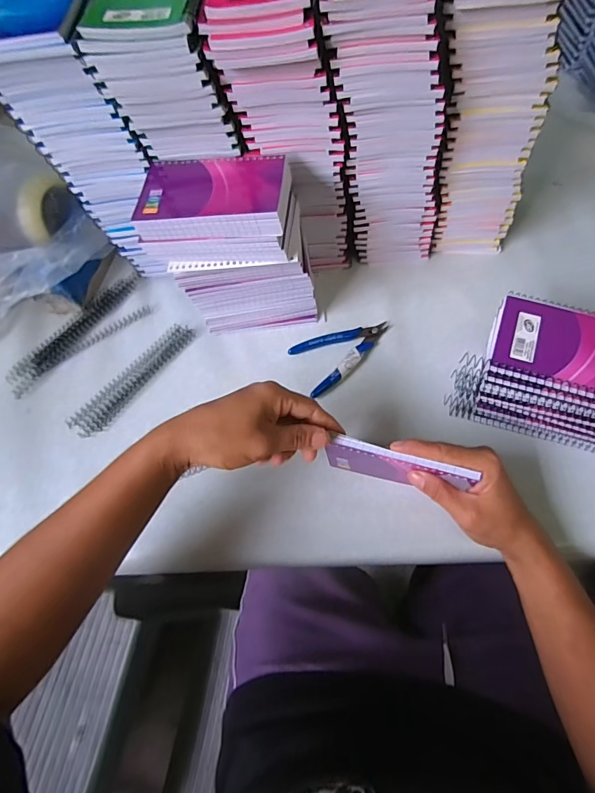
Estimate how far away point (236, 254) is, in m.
0.393
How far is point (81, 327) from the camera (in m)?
0.497
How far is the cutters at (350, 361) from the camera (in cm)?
47.0
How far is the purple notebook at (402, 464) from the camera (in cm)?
35.6
